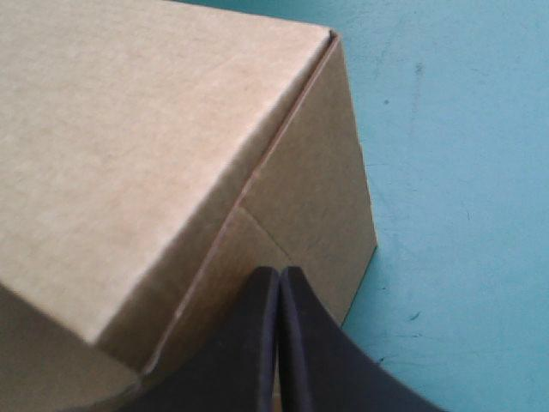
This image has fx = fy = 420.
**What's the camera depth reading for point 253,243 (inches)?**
4.5 in.

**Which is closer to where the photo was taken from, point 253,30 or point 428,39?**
Point 253,30.

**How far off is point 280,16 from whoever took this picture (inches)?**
15.4 in.

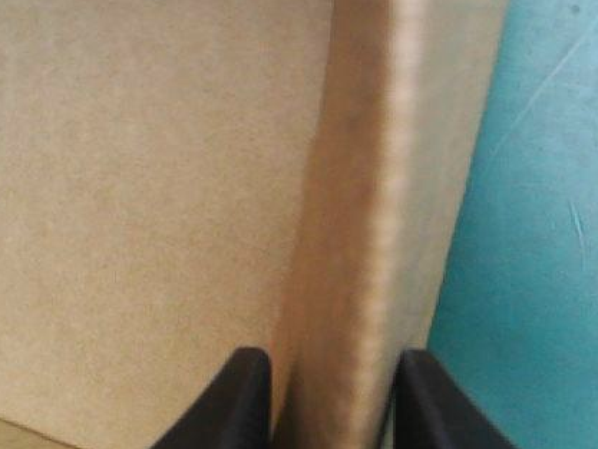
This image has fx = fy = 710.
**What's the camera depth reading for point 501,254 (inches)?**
7.5 in.

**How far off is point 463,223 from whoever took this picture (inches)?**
7.6 in.

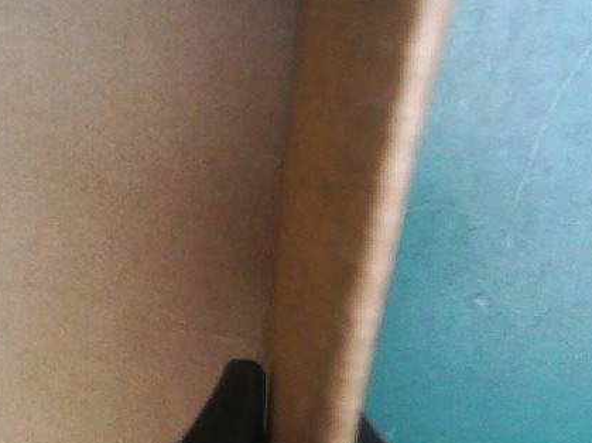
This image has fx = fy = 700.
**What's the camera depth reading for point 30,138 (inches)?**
6.2 in.

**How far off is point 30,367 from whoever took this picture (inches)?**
6.9 in.

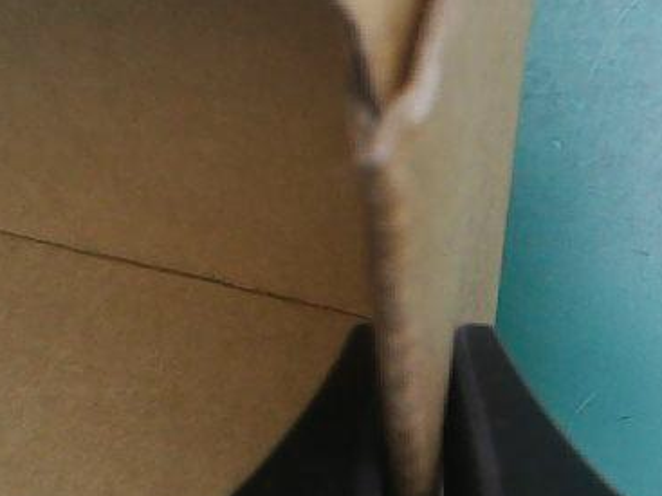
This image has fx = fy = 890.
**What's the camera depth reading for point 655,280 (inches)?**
11.8 in.

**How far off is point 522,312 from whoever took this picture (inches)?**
12.3 in.

